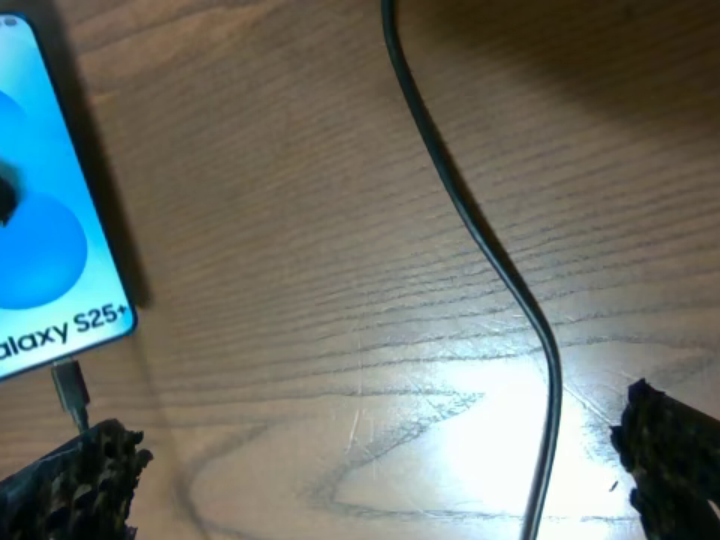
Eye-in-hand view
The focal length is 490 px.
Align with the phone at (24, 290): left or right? left
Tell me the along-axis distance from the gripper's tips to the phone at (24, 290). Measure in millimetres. 126mm
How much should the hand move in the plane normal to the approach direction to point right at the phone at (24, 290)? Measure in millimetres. left: 155mm, down: 31mm
